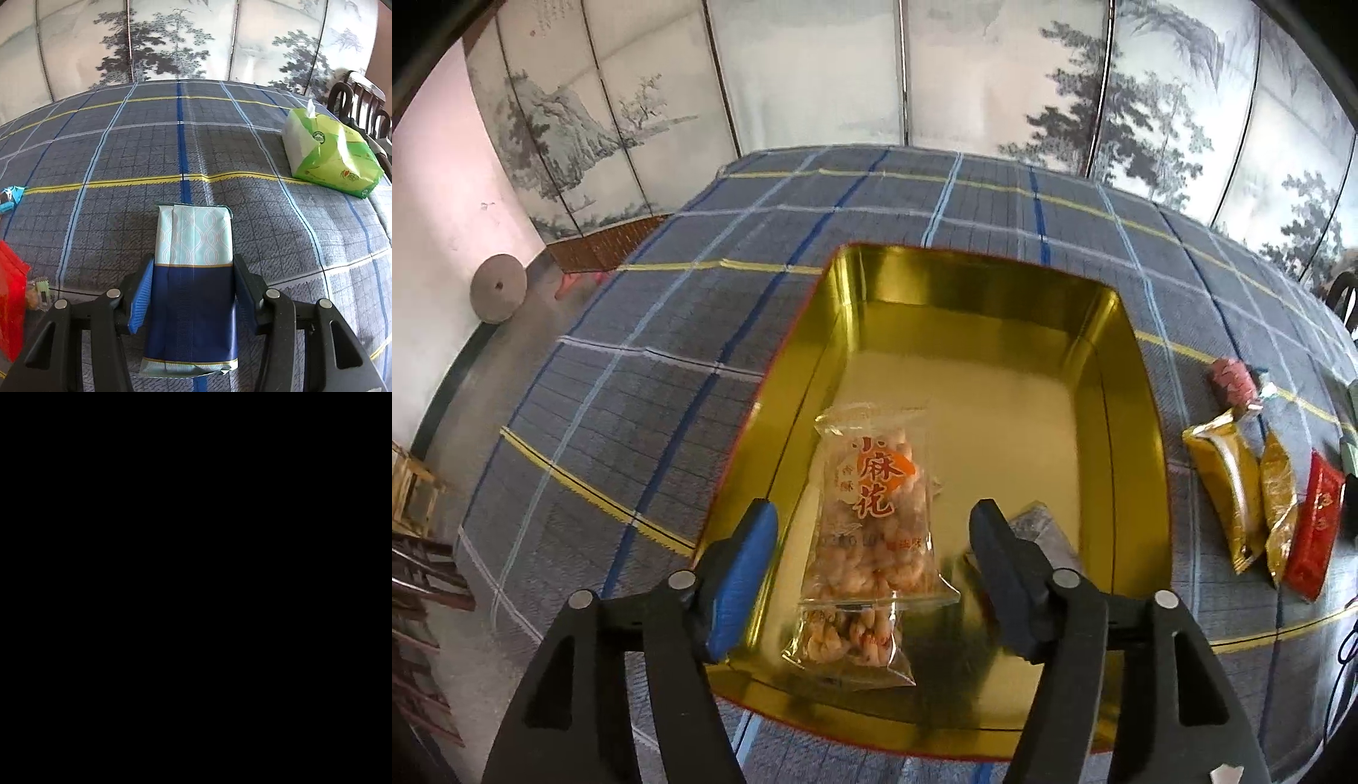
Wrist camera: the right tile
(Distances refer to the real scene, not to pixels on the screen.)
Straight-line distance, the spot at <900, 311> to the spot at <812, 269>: 3.6 inches.
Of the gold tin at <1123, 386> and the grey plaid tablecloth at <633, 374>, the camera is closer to the gold tin.
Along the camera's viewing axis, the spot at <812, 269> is 10.9 inches out.
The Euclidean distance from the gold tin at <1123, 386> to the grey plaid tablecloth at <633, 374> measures 12.5 inches.
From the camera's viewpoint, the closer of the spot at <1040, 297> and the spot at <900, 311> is the spot at <1040, 297>.
